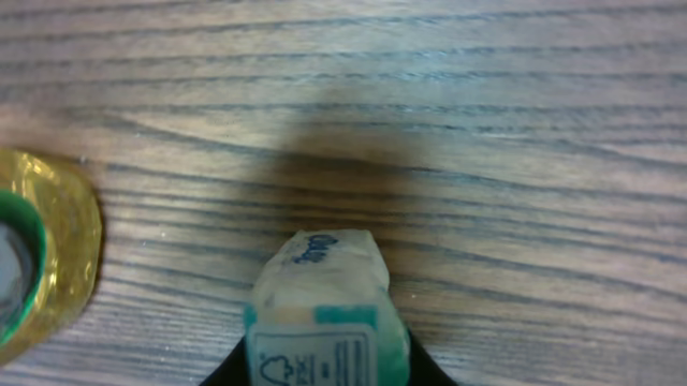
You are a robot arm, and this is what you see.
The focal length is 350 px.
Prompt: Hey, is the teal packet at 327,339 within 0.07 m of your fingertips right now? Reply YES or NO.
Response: YES

